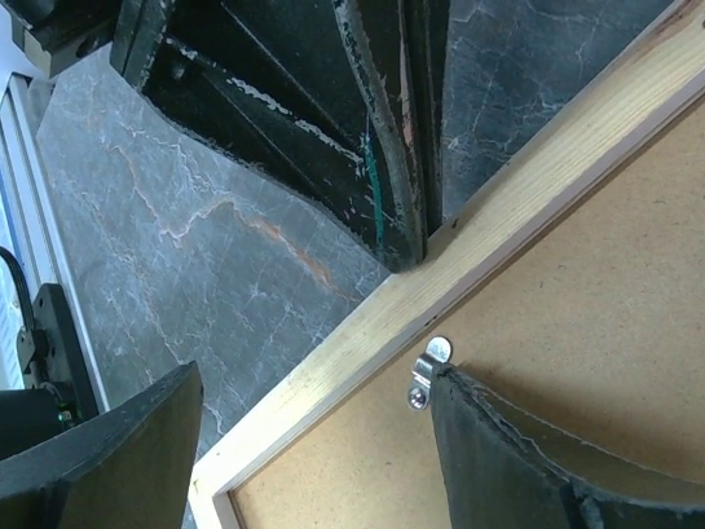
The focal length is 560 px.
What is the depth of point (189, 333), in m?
0.260
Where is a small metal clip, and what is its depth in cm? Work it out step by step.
Position in the image: (439, 348)
Endpoints: (411, 405), (443, 337)
Size in the image = √((443 − 411)² + (405 − 337)²) = 75 px
Actual size ≈ 2.2 cm
Distance = focal length × actual size / size in the image = 560 × 2.2 / 75 = 16.4 cm
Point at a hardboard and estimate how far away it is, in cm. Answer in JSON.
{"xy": [672, 326], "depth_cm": 11.6}
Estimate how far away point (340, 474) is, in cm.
17.8
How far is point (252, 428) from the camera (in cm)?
19.5
